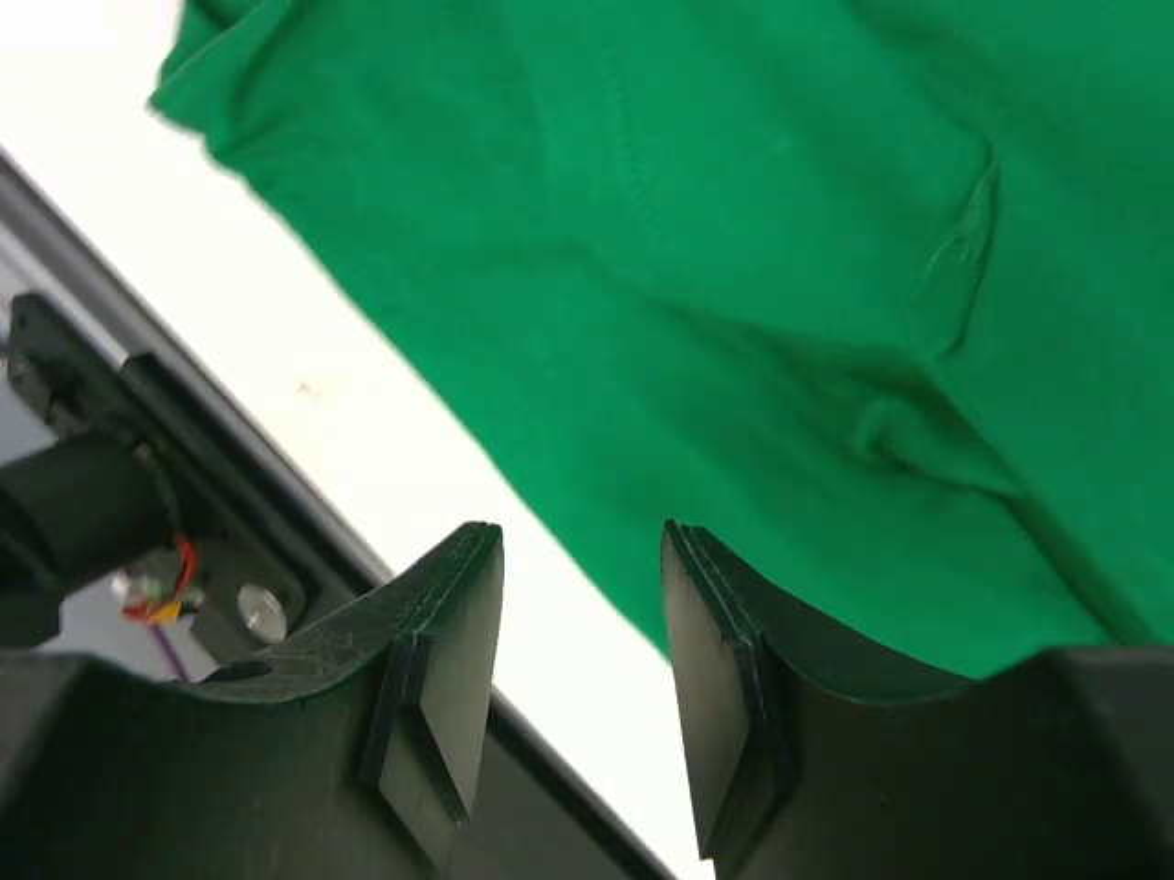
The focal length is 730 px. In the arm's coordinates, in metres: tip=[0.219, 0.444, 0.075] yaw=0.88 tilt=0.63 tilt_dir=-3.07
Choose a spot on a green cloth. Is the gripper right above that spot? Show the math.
Green cloth: pixel (903, 407)
Where the gripper would land: (674, 422)
Gap right in the image ≈ 0.056 m
Gap up in the image ≈ 0.017 m
Image right, in the arm's axes = (cos(yaw), sin(yaw)) = (cos(0.88), sin(0.88)) = (0.637, 0.771)
Image up, in the arm's axes = (-sin(yaw), cos(yaw)) = (-0.771, 0.637)
Move = gap right · image right + gap up · image up = 0.056 · (0.637, 0.771) + 0.017 · (-0.771, 0.637) = (0.023, 0.054) m
Goal = tip + move = (0.219, 0.444) + (0.023, 0.054) = (0.242, 0.498) m
Distance to move = √(0.023² + 0.054²) = 0.059 m
Lined up (within 0.02 m)? 0.059 ≥ 0.02, so no
